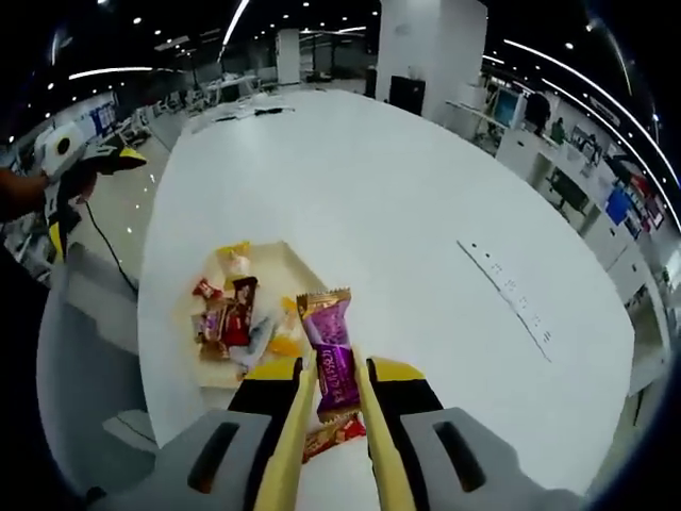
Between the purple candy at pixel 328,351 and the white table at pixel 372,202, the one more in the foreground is the purple candy.
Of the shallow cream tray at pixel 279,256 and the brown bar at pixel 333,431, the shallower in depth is the brown bar.
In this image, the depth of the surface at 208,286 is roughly 28cm.
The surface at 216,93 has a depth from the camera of 345cm.
